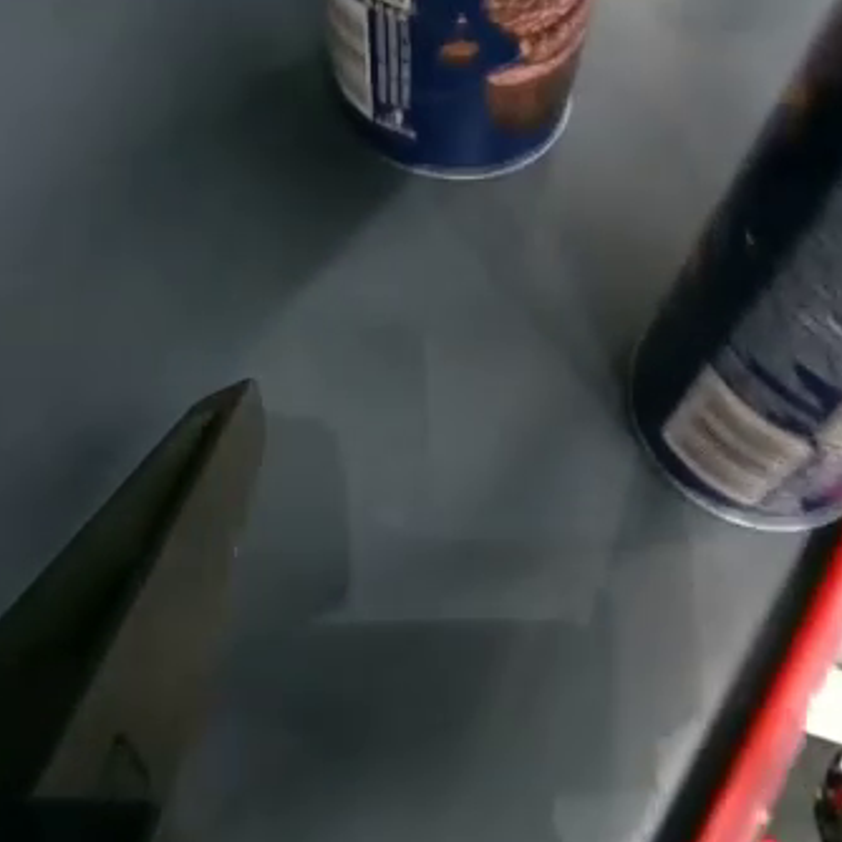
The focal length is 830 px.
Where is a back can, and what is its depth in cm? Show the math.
Pixel: (462, 74)
Opposite edges: (336, 80), (573, 80)
Apparent size = 573 - 336 = 237 px
True size: about 5.9 cm
Depth = focal length * true size / apparent size = 830 * 5.9 / 237 = 20.7 cm
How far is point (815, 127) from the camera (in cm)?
11.6
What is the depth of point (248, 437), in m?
0.119
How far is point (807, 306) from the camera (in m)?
0.129
